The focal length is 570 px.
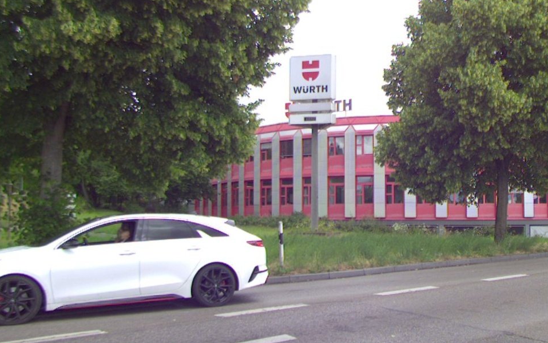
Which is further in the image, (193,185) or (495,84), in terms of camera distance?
(193,185)

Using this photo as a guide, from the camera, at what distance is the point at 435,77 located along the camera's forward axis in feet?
62.2

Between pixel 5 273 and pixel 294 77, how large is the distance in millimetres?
21089

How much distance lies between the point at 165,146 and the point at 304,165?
2920 cm

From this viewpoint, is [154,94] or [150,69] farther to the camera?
[154,94]

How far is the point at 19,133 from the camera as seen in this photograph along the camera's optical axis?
12601 millimetres

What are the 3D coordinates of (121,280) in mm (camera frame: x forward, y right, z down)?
(8172, -2098, 1469)

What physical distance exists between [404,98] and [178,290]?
614 inches

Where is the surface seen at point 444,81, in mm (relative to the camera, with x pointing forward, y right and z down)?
(19641, 6041, -3076)

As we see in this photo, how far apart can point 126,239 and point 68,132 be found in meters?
5.25

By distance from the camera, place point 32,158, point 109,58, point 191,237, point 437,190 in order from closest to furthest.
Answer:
point 191,237 < point 109,58 < point 32,158 < point 437,190

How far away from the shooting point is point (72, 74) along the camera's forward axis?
11117 mm

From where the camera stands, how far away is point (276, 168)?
43.7 meters

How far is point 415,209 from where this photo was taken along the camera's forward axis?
126 feet

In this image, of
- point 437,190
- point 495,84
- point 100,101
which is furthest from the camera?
point 437,190

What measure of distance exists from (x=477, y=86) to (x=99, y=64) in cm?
1040

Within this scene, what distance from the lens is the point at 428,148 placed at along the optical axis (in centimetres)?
1803

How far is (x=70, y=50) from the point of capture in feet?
32.6

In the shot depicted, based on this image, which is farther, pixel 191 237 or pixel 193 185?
pixel 193 185

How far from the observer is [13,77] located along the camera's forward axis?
36.3 ft

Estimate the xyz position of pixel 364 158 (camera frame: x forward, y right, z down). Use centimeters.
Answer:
(3978, 642, -86)

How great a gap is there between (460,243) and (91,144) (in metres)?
10.3

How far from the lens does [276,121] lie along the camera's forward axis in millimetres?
44497
